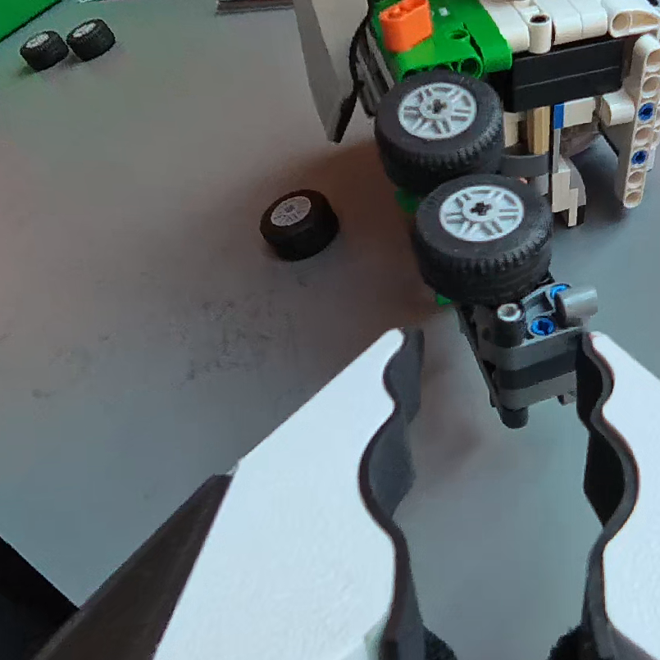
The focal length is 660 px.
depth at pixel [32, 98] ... 0.554m
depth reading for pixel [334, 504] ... 0.089m
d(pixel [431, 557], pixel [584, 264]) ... 0.115m
